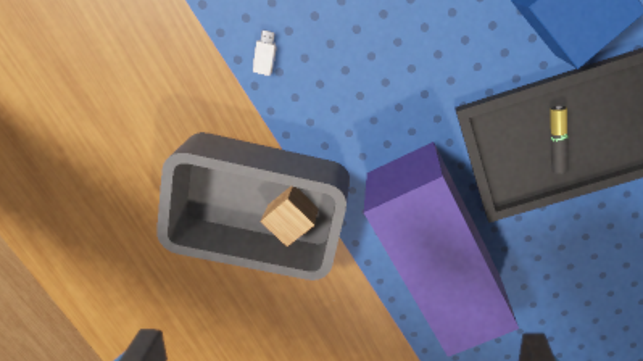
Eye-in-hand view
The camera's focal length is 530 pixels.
In the eye-in-hand camera, how far vertically is the plug @ (265, 53) from the gripper's approach line, in inches?
1.4 in up.

Report fingertip-to-block @ (579, 4) range. (Unit: inches)
8.9 in.

How much approach distance remains between the fingertips and the tray @ (237, 205), in inches?
8.8 in.

Which way, and how far, should the hand shift sideways to be centered on the plug @ (265, 53), in inches?
2.5 in to the left.

